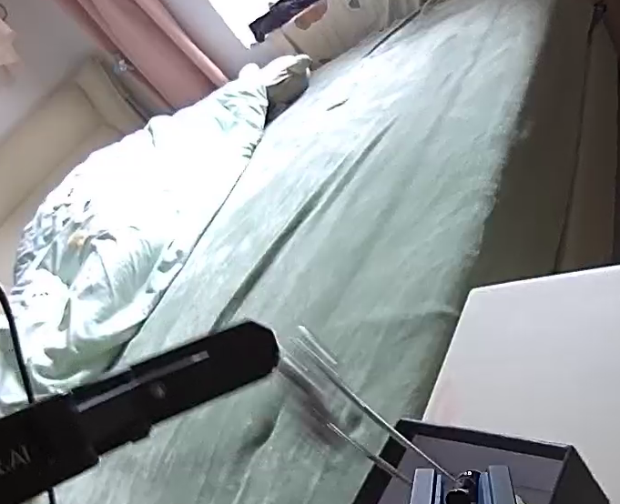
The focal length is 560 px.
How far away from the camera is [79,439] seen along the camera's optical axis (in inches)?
4.33

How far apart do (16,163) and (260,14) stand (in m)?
1.152

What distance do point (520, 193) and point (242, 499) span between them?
16.14 inches

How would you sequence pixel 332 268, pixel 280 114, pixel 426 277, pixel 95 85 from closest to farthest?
pixel 426 277
pixel 332 268
pixel 280 114
pixel 95 85

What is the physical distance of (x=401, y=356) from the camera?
0.412m

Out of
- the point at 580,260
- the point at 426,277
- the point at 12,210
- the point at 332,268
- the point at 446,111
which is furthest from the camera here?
the point at 12,210

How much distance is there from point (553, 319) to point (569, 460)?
15.5 cm

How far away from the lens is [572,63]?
2.948 ft

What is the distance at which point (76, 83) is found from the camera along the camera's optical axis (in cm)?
238.1

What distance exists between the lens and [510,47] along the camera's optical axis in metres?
0.836

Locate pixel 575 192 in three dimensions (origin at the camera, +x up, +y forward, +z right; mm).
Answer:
(92, 719, 363)

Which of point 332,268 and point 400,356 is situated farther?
point 332,268

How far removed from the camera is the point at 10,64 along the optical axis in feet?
7.029

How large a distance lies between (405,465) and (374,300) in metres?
0.238

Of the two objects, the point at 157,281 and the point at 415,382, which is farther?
the point at 157,281

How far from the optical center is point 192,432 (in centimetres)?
54.3

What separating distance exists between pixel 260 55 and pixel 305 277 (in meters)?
1.661

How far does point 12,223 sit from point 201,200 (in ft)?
4.063

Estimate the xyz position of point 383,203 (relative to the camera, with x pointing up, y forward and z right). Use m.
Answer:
(0.057, 0.653, 0.084)

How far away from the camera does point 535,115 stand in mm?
668

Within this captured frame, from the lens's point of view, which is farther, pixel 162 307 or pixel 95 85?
pixel 95 85

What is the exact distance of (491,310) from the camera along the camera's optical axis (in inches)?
14.93

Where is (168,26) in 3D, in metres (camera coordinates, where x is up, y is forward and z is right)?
(0.887, 2.056, -0.592)
